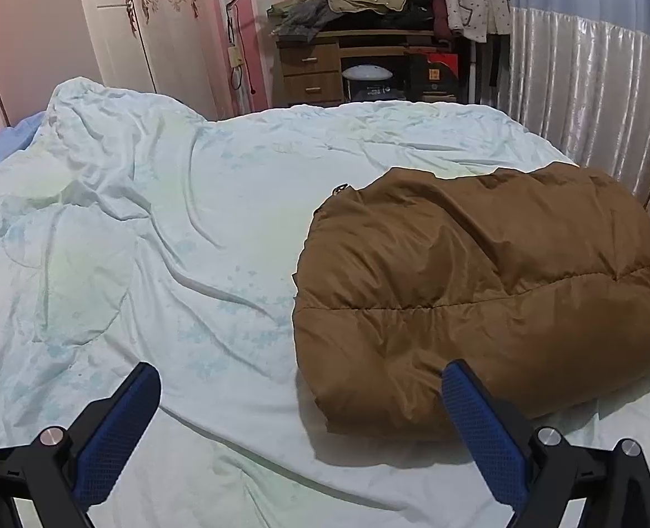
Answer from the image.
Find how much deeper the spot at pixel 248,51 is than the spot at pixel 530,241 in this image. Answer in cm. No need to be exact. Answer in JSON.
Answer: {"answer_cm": 170}
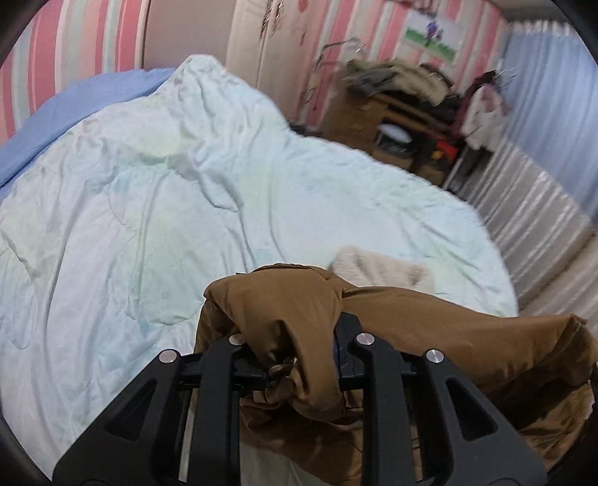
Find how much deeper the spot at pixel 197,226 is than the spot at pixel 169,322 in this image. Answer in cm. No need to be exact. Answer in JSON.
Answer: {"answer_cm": 12}
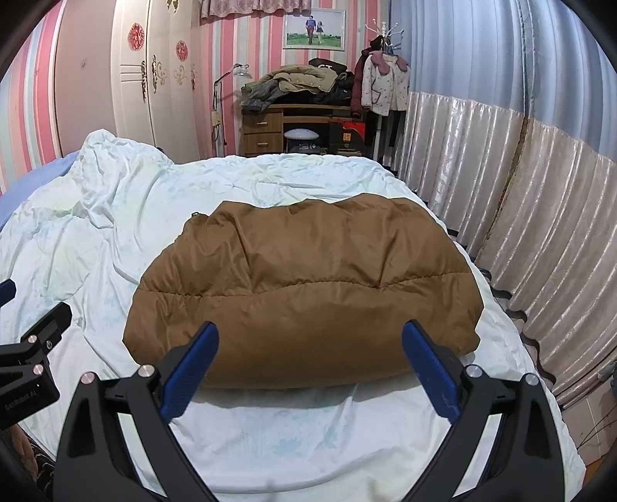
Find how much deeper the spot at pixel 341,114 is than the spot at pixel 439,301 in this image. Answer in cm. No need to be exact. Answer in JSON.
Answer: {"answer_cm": 153}
